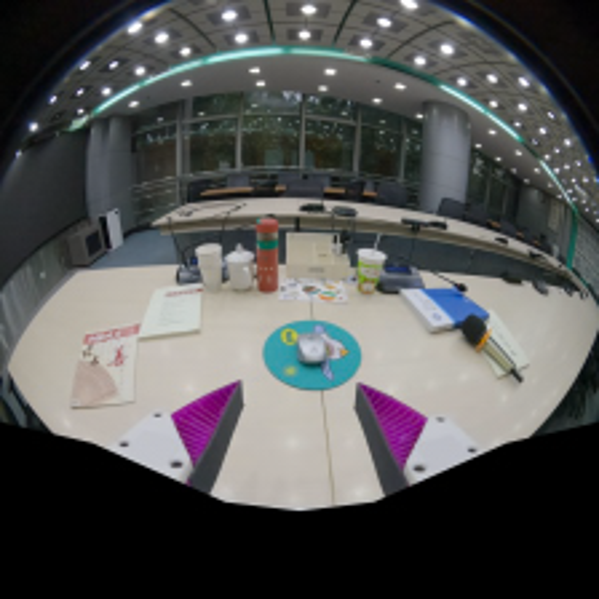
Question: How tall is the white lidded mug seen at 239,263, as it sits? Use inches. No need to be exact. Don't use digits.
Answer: five inches

